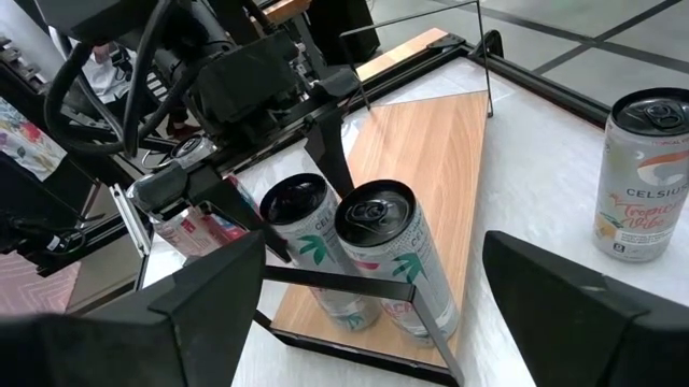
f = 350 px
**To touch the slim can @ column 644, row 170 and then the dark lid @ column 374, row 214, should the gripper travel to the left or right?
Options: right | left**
left

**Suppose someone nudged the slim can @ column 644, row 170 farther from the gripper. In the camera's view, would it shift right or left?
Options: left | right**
right

